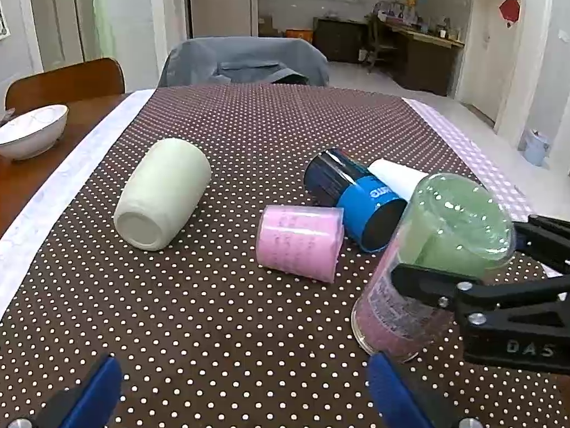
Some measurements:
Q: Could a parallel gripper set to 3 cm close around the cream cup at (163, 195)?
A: no
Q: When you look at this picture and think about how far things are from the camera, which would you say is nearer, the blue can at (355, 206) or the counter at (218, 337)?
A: counter
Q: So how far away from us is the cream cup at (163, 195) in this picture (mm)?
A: 297
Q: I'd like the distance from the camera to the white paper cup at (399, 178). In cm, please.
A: 32.5
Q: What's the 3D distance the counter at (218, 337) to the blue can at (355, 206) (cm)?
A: 16.8
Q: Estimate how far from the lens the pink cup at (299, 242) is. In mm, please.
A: 268
